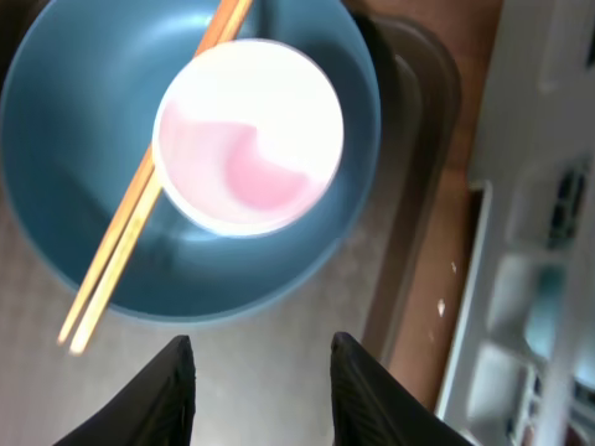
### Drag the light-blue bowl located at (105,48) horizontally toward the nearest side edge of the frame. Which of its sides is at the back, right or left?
Right.

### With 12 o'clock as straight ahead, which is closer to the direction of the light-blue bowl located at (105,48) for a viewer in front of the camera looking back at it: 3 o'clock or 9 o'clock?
3 o'clock.

